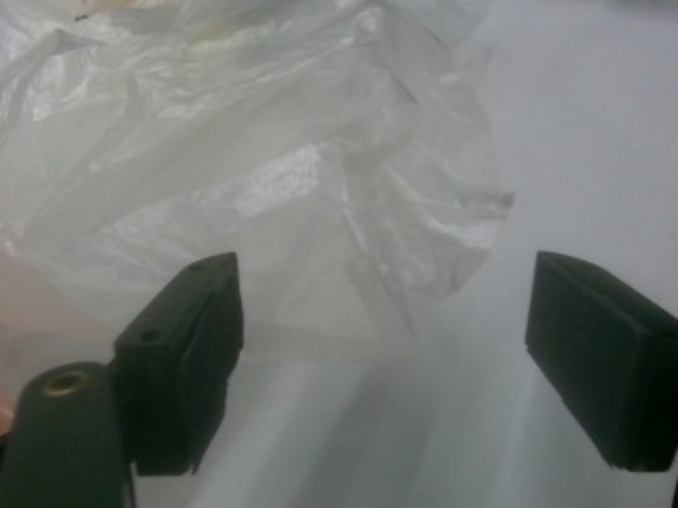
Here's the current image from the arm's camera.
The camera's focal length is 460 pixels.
Point (x=638, y=263) has a depth from the camera of 0.163 metres.
Along the camera's viewing axis, point (x=208, y=24) is 0.248 metres out.
Out of point (x=153, y=98) and point (x=407, y=242), the one further from the camera is point (x=153, y=98).
The depth of point (x=579, y=161) is 0.190 metres.
The image puts point (x=534, y=477) at a depth of 0.127 metres.
